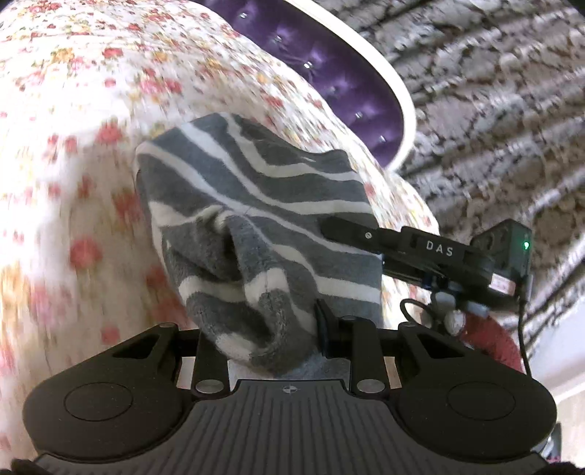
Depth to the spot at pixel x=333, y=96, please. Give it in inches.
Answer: Looks like 22.5 inches.
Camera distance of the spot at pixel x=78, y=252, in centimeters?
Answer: Looks like 13.5 centimeters.
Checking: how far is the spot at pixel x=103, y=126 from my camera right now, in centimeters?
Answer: Roughly 16.8 centimeters from the viewpoint.
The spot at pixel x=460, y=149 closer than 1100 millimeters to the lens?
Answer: yes
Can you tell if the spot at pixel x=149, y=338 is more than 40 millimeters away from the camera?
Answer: yes
